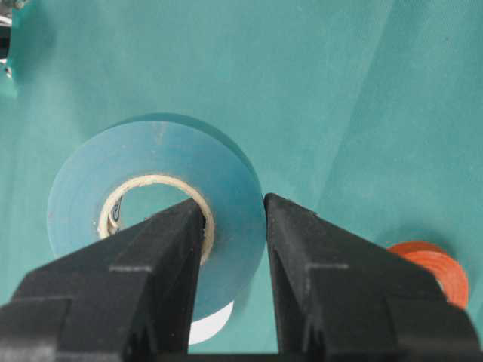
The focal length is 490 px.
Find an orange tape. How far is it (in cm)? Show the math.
Pixel: (425, 254)
Edge pixels: (407, 242), (468, 294)
Size in pixels = √((468 - 407)² + (294 - 242)²) = 80 px
Actual size ≈ 6.0 cm
Depth = focal length × actual size / size in pixels = 490 × 6.0 / 80 = 36.8 cm
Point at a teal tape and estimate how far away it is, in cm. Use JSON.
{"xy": [130, 151], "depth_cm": 15.1}
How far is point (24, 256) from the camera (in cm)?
35.6
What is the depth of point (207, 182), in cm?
15.4
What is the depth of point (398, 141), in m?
0.334
